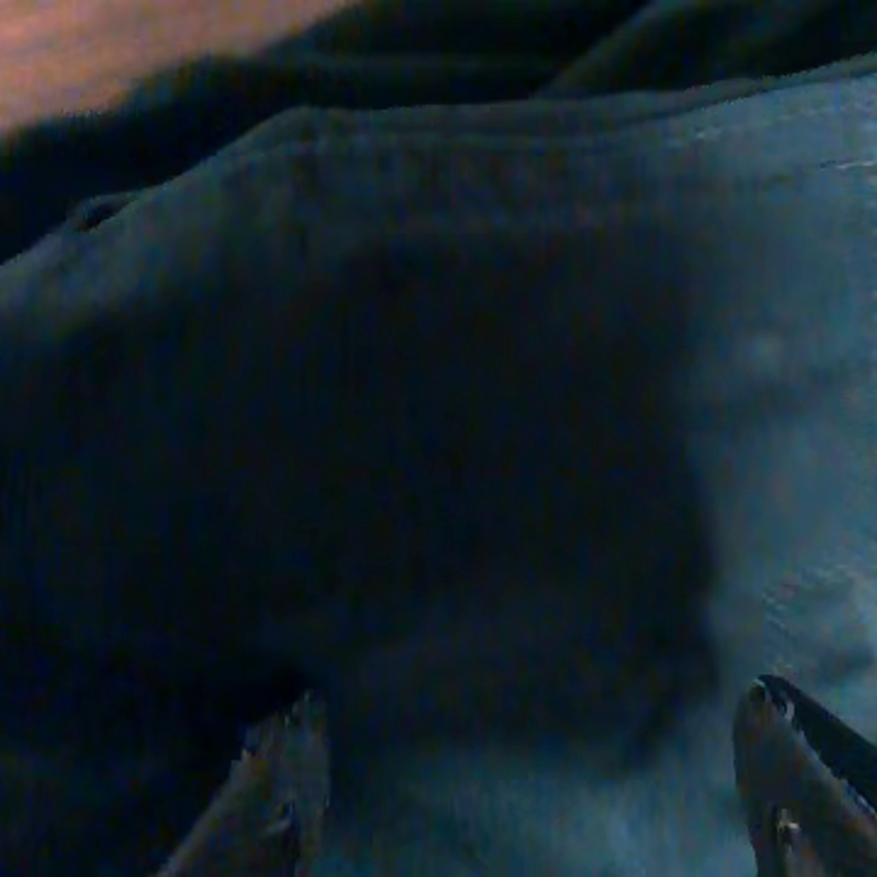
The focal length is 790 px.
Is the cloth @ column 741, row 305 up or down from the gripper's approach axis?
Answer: Up.
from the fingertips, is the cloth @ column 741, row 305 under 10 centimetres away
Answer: Yep.
